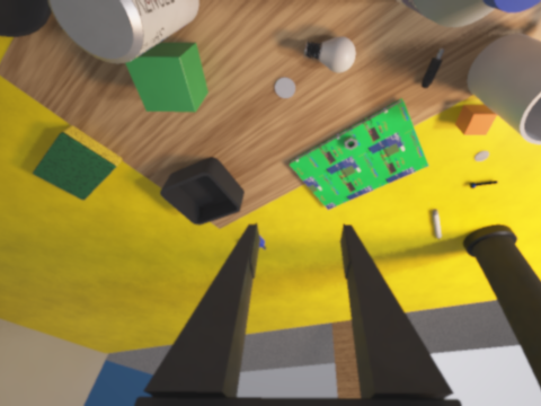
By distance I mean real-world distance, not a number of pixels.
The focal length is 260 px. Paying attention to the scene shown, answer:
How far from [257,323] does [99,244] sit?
51.7 cm

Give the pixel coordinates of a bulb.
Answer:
[333, 53]

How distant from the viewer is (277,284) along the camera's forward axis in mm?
669

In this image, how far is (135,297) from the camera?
77.5 cm

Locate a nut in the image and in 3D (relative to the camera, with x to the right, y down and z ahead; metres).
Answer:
(353, 144), at (0.118, -0.079, 0.344)

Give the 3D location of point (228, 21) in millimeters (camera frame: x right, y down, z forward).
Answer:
(-41, -189, 278)

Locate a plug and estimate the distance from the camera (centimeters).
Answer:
(432, 69), 27.0 centimeters

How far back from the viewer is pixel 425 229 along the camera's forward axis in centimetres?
47.1

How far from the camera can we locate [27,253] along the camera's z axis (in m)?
0.646

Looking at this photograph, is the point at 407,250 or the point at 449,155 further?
the point at 407,250

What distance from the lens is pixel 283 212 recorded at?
0.476 m

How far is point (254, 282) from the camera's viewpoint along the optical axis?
2.195ft

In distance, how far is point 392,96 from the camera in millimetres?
306

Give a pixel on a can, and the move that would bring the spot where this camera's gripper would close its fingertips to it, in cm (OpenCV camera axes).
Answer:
[121,24], offset (-10.6, -12.5, 4.5)

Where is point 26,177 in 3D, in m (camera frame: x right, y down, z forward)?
(-0.390, -0.040, 0.475)

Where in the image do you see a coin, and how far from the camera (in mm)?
(285, 87), 315 mm

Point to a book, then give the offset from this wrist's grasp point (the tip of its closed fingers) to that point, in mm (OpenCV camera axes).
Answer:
(366, 162), offset (130, -73, 240)

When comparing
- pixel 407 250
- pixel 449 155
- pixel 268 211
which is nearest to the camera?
pixel 449 155

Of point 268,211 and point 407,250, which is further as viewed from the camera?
point 407,250

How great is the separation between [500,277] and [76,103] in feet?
2.262

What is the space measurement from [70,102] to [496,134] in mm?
571

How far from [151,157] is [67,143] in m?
0.099

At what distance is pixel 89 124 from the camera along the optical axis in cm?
38.8
